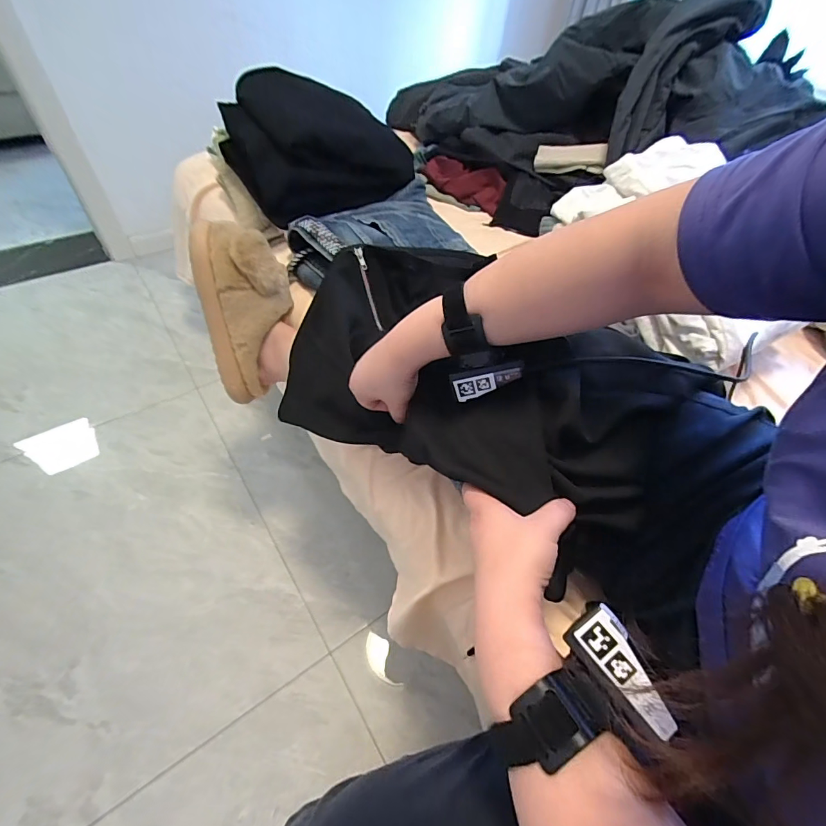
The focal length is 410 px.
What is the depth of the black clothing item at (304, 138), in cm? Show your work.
Edge pixels: (253, 68), (357, 208)
Physical span ≈ 35.3 cm
Span in pixels = √((357 - 253)² + (208 - 68)²) = 174 px
Depth = focal length · physical span / span in pixels = 410 · 35.3 / 174 = 83.2 cm
